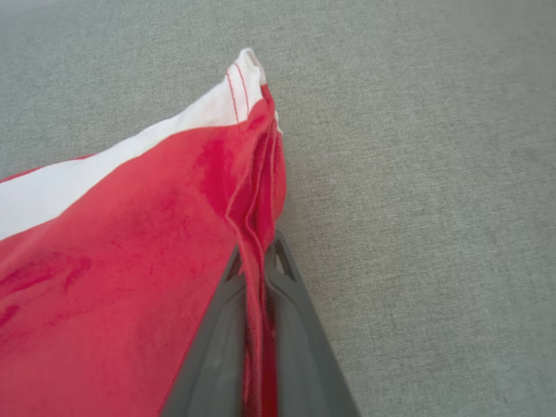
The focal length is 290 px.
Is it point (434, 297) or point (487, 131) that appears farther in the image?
point (487, 131)

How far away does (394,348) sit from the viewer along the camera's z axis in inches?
5.10

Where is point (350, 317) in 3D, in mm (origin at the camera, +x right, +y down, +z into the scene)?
(35, 53, 134)

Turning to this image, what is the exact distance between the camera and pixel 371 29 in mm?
196

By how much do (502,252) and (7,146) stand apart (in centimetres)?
30.2

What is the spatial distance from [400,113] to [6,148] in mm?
251

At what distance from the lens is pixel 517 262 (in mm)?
139

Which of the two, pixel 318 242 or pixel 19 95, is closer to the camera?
pixel 318 242

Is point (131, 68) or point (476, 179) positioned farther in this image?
point (131, 68)

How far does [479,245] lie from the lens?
0.468 feet

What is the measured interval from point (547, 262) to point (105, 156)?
244mm

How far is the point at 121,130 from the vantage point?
176 mm

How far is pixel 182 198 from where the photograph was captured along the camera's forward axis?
138 millimetres

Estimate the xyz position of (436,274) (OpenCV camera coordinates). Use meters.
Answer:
(0.079, 0.033, 0.139)

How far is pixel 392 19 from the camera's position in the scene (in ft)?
0.652

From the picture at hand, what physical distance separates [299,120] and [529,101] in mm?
138

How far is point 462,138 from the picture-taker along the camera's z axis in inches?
6.42

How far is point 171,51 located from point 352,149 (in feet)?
0.469

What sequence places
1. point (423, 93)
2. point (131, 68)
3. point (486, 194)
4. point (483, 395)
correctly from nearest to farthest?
point (483, 395)
point (486, 194)
point (423, 93)
point (131, 68)

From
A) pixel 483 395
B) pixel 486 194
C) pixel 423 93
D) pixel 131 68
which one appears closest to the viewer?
pixel 483 395

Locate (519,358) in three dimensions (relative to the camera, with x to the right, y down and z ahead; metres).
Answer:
(0.114, 0.071, 0.126)

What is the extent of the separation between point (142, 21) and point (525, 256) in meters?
0.292

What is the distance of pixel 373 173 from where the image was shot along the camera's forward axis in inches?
6.20
